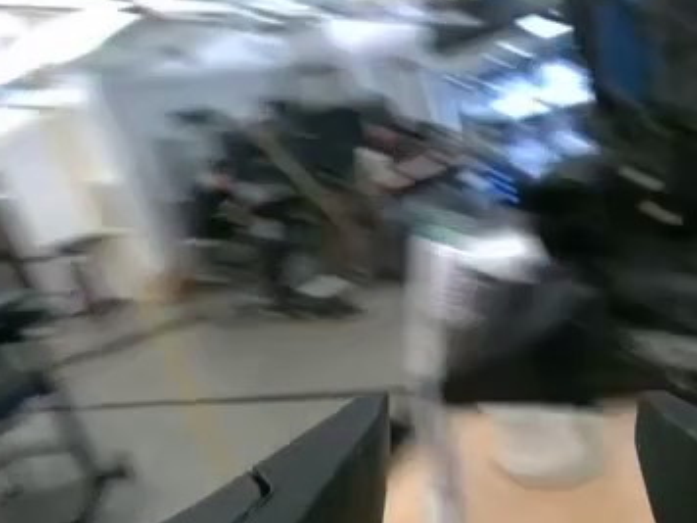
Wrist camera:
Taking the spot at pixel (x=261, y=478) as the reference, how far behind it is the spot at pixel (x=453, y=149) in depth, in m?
4.90 metres

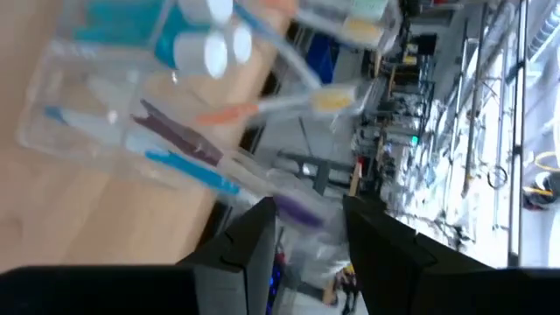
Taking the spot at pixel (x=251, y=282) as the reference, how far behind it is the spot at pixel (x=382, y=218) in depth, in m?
0.02 metres

